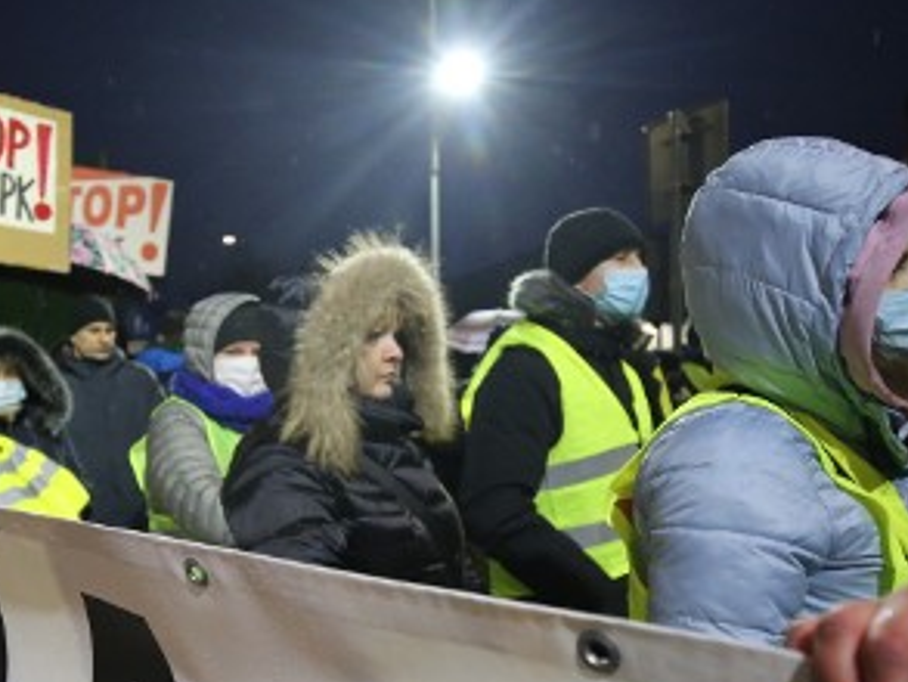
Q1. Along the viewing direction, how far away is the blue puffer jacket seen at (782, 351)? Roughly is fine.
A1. about 158 cm

